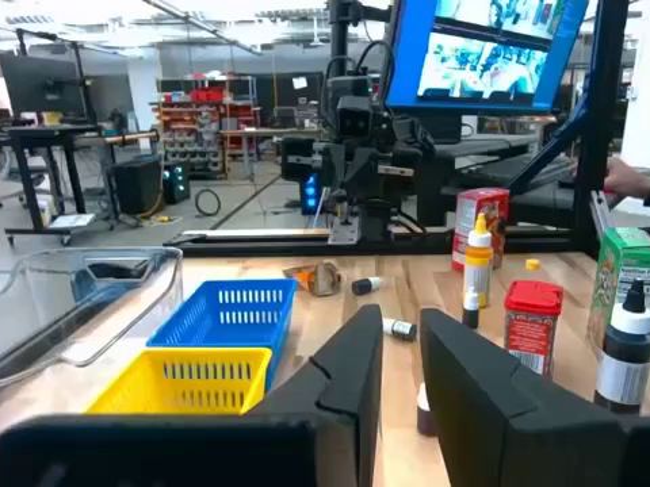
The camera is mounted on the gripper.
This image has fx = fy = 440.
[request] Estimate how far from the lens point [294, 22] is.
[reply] Relative to the camera, point [294, 22] sits at a depth of 4087 mm.
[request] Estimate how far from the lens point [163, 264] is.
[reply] Relative to the camera, point [163, 264] sits at a depth of 556 mm.
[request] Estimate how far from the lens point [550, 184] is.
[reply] Relative to the camera, point [550, 184] sits at a depth of 928 mm.
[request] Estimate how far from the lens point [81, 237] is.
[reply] Relative to the camera, point [81, 237] sits at a depth of 3230 mm.
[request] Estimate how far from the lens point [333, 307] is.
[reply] Relative to the camera, point [333, 307] sits at a depth of 596 mm.
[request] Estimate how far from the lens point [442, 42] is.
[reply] Relative to the camera, point [442, 42] sits at a depth of 1043 mm.
